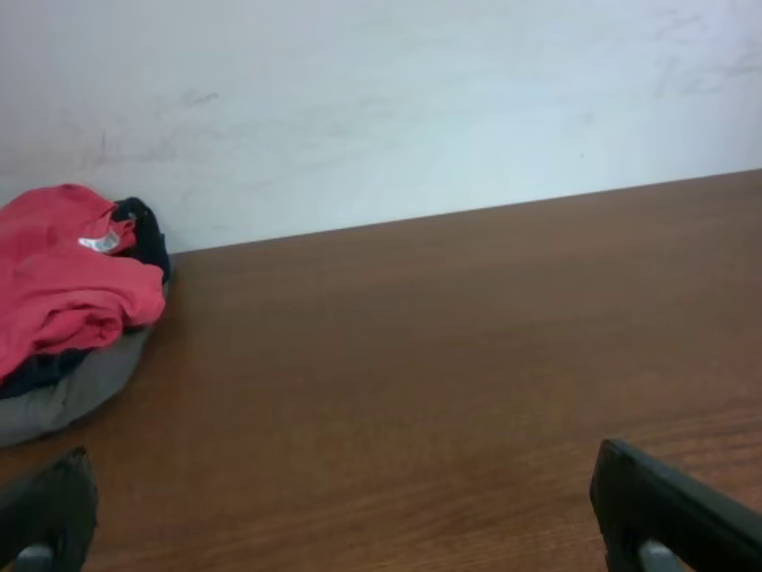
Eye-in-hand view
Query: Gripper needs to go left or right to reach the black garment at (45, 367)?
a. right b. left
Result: b
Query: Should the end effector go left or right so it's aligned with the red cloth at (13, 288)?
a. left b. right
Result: a
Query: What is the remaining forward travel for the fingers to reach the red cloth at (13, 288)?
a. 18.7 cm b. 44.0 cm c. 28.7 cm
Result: c
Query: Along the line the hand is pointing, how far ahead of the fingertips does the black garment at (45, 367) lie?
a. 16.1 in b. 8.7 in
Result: b
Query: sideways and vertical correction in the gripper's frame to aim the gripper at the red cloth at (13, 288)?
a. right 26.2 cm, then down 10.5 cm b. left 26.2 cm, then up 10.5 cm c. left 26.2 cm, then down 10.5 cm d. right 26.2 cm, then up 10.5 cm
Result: c
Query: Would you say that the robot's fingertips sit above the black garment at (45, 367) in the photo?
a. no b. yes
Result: a
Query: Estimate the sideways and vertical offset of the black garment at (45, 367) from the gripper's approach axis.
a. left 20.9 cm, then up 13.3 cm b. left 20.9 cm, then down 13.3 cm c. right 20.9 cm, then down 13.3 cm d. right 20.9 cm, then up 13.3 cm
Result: b
